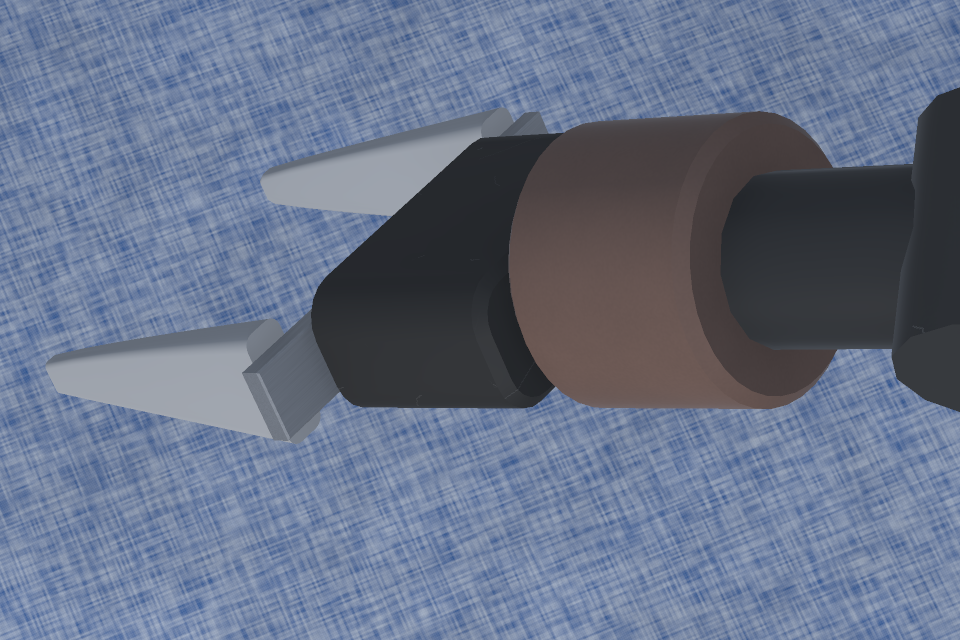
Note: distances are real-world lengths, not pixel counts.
| the spot at pixel column 733, row 487 distance from the spot at pixel column 466, row 66 | 19.1 cm |
| which nearer the spot at pixel column 522, row 279 vs the spot at pixel column 733, row 487 | the spot at pixel column 522, row 279 |
| range to the spot at pixel column 431, row 237 | 90.6 cm |
| distance camera to the spot at pixel column 490, row 421 | 131.0 cm |
| closer to viewer the spot at pixel column 520, row 291 vs the spot at pixel column 466, row 66 | the spot at pixel column 520, row 291 |
| distance between the spot at pixel column 520, row 291 and the spot at pixel column 431, row 237 | 4.3 cm |
